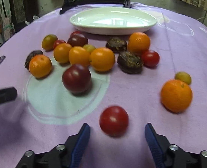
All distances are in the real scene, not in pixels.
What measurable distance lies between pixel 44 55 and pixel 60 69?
0.041 metres

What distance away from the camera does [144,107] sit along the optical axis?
0.134m

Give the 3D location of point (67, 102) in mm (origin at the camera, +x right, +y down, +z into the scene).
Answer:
(-49, 24, 149)

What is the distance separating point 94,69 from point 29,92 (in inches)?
4.71

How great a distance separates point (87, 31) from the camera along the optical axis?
0.250 m

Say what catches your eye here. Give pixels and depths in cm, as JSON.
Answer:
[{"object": "red tomato", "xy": [113, 121], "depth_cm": 10.1}, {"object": "small yellow fruit", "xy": [183, 78], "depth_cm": 13.9}]

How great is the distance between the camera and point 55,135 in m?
0.118

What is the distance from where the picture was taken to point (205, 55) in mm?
205

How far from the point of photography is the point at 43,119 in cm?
13.3

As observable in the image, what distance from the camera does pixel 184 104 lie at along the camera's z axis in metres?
0.108

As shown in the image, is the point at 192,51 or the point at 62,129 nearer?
the point at 62,129

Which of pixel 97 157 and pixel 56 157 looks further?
pixel 97 157

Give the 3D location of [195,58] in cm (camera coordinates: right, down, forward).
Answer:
(20.4, -6.5, 19.5)

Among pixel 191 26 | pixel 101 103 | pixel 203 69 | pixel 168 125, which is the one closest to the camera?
pixel 168 125

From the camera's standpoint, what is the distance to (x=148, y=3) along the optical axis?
33.61 inches

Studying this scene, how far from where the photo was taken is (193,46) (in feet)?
0.751

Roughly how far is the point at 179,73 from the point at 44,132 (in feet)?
0.681

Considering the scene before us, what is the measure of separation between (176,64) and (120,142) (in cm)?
17.6
